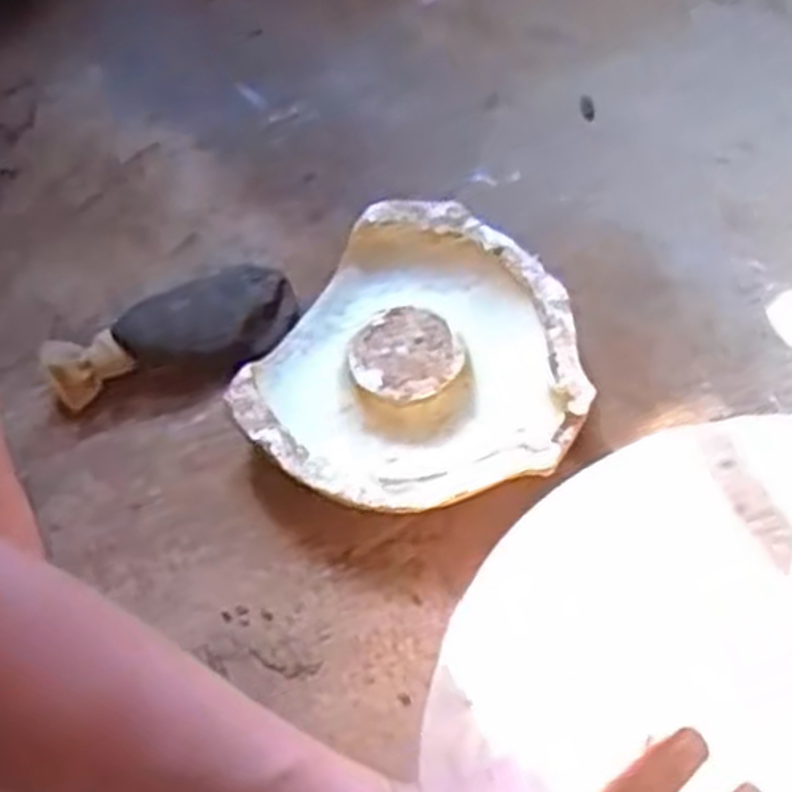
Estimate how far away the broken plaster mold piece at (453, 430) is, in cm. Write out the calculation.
Endpoints: (516, 242), (315, 495)
Real span ≈ 28.3 cm
Span in pixels = √((516 − 315)² + (495 − 242)²) = 323 px
Focal length ≈ 1060 px
Depth = focal length × real span / span in pixels = 1060 × 28.3 / 323 = 92.9 cm
